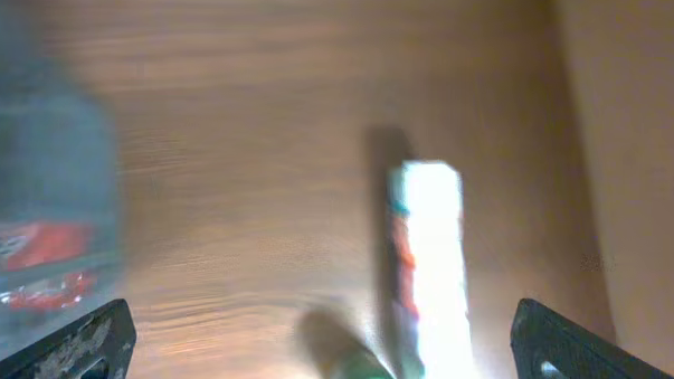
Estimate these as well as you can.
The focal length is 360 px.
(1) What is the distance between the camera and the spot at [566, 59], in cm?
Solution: Close to 53.4 centimetres.
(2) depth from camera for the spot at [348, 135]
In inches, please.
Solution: 18.0 inches from the camera.
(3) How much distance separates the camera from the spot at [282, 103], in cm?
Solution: 44.3 centimetres, roughly.
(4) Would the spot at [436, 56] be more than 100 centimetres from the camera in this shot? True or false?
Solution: false
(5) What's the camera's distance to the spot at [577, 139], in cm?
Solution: Roughly 52.6 centimetres.
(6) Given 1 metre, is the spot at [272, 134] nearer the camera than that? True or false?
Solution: true
